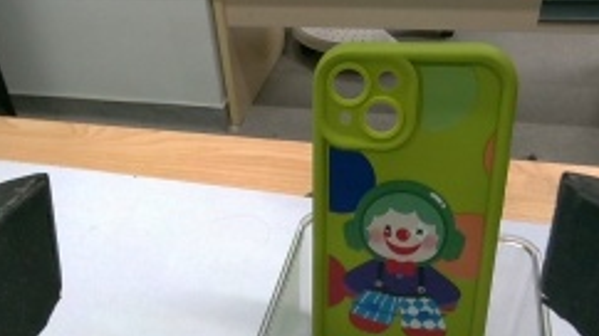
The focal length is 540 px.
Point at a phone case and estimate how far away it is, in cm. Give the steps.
Pixel: (414, 100)
Opposite edges: (316, 210), (502, 213)
Size in the image = √((502 - 316)² + (213 - 210)²) = 186 px
Actual size ≈ 7.4 cm
Distance from the camera = focal length · actual size / size in the image = 540 · 7.4 / 186 = 21.5 cm
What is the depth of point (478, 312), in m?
0.227
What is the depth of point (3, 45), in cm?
175.2
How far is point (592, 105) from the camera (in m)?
1.586
